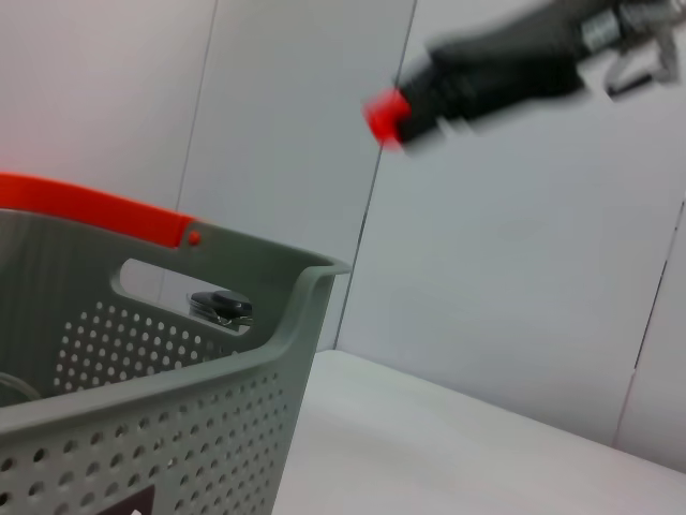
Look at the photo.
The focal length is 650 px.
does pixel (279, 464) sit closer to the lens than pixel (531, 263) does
Yep.
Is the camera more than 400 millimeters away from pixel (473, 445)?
Yep.
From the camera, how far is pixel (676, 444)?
786 millimeters.
